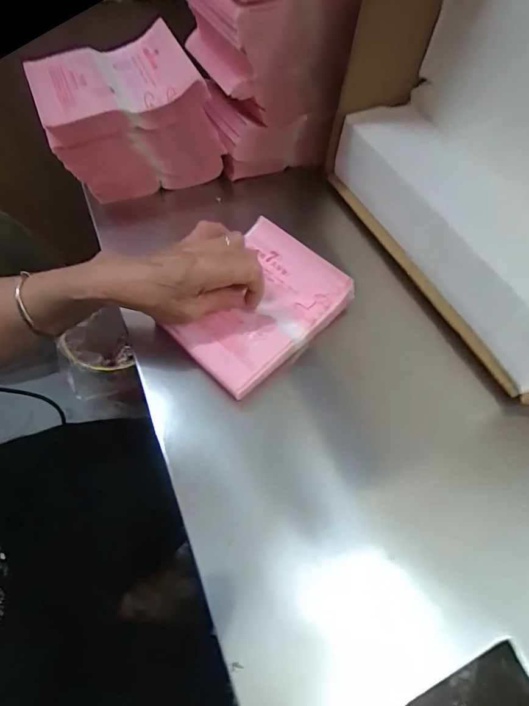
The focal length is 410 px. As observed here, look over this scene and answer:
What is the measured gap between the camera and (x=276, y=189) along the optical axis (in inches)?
20.00

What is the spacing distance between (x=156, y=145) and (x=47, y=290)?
0.676 feet

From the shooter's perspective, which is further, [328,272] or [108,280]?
[328,272]

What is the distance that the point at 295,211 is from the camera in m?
0.517

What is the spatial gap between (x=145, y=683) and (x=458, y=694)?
306 millimetres

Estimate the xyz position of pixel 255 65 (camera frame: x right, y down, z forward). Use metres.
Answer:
(-0.010, -0.302, 0.427)

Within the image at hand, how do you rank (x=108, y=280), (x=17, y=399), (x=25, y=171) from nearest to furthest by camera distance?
(x=108, y=280)
(x=25, y=171)
(x=17, y=399)

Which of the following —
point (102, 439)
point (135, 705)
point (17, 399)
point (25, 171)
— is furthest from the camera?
point (17, 399)

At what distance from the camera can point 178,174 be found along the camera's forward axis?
0.478 m

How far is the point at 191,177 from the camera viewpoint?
0.491 m

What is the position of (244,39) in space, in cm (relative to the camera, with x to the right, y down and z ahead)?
(-1.8, -29.2, 37.9)

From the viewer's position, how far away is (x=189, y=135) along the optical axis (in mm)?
437

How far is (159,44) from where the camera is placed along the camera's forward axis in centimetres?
43.2

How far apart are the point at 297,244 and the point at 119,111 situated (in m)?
0.211

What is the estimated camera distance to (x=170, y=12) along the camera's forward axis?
22.38 inches

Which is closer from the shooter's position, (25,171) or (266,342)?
(266,342)

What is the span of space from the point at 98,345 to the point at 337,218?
663 millimetres

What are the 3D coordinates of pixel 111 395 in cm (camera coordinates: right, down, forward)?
(-36.1, 10.0, 96.2)

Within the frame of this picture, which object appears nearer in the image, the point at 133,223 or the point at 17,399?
the point at 133,223

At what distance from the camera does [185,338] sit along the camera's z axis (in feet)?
1.206

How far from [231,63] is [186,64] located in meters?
0.055

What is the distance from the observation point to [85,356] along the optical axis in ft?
2.885

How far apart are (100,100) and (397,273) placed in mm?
361
